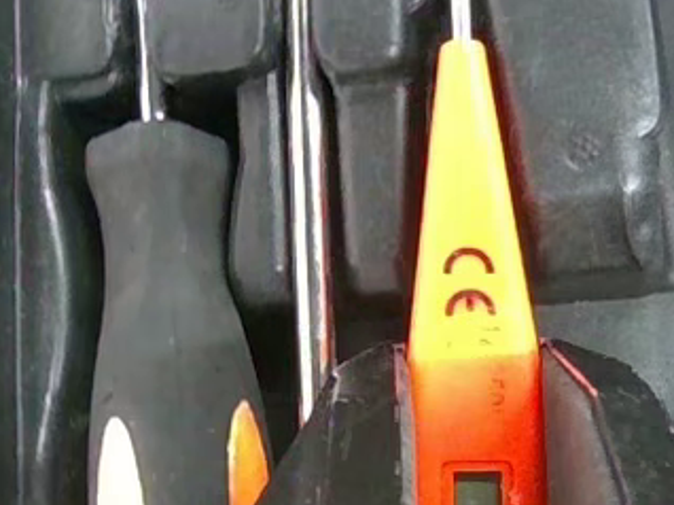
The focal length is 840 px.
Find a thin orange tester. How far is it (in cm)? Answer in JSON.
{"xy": [471, 455], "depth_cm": 9.4}
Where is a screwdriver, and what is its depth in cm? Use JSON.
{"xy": [160, 476], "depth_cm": 10.3}
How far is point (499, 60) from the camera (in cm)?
10.3
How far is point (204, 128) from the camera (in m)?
0.117
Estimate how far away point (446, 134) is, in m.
0.102
